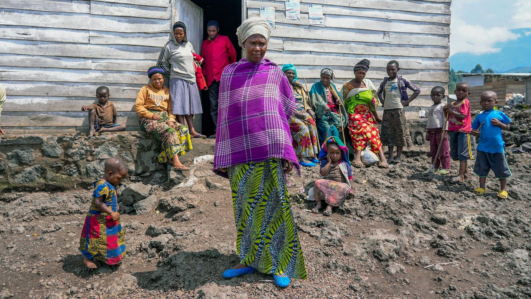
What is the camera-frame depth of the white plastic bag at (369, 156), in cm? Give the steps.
Opposite edges: (362, 150), (374, 164)
Actual size parallel to the image plane ≈ 28.8 cm
Size in pixels = sqrt((374 - 362)^2 + (164 - 150)^2) = 18 px
Focal length ≈ 380 px
Depth = focal length * actual size / size in pixels = 380 * 28.8 / 18 = 608.0 cm
